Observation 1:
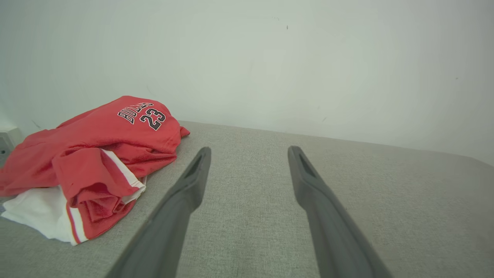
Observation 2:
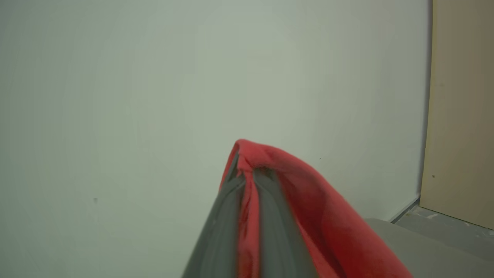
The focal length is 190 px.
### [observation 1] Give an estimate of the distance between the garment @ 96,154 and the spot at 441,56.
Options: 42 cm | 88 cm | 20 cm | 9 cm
88 cm

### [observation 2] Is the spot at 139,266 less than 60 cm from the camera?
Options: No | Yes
Yes

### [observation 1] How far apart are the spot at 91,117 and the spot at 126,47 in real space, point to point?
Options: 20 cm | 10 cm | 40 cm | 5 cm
40 cm

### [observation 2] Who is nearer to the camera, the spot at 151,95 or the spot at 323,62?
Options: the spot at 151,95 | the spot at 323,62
the spot at 151,95

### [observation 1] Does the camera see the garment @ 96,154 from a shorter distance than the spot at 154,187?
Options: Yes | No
Yes

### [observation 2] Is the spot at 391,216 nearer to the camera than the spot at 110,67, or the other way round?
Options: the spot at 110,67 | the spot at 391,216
the spot at 110,67

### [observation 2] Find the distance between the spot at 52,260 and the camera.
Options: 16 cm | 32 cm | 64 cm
32 cm

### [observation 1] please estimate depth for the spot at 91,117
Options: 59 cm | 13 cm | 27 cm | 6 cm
27 cm

